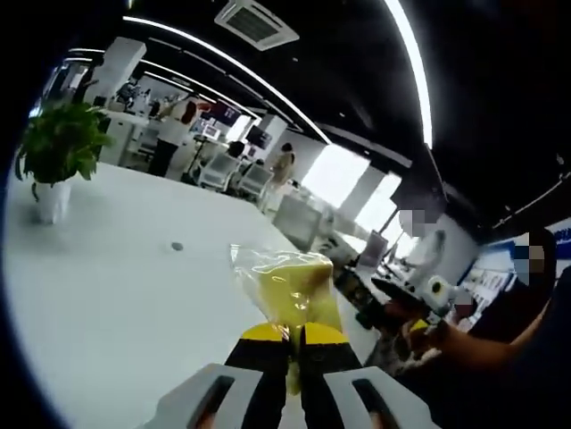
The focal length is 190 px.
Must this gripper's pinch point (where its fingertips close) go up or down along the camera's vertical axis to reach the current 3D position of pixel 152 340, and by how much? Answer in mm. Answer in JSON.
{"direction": "down", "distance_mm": 151}

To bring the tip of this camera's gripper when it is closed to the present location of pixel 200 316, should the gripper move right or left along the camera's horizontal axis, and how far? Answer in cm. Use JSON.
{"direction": "left", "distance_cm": 21.1}

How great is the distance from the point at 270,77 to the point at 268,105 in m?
2.017

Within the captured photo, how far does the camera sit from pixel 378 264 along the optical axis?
1.119 meters

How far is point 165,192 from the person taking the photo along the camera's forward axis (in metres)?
0.707

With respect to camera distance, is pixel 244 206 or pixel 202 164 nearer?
pixel 244 206

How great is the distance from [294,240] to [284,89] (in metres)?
3.781

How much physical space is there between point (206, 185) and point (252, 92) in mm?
3666

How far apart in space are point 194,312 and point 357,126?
14.023 feet

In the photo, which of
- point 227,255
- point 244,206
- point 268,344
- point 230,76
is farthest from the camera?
point 230,76

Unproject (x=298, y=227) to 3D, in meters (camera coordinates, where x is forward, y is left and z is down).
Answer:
(1.623, -0.030, -0.029)

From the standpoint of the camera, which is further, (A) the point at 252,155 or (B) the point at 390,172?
(B) the point at 390,172

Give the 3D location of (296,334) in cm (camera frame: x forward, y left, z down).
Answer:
(9.7, -0.1, 5.9)

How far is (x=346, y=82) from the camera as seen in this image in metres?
2.181

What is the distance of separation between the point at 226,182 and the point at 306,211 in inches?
58.22

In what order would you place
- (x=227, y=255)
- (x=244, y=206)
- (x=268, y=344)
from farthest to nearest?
1. (x=244, y=206)
2. (x=227, y=255)
3. (x=268, y=344)

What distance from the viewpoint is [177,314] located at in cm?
31.9

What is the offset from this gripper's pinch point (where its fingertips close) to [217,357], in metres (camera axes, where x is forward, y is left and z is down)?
(0.170, 0.154, 0.202)

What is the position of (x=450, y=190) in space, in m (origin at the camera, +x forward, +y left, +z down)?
(2.446, -2.742, -0.708)

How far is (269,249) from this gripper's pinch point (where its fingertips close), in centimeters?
75.7

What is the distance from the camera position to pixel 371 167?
4.372 meters

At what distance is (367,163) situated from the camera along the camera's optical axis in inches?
174.82

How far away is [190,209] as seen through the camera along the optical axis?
732mm

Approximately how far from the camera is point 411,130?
7.706 ft

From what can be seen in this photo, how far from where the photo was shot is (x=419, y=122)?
2.021 metres

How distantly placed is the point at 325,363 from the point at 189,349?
13.72 inches

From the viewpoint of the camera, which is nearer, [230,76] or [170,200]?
[170,200]
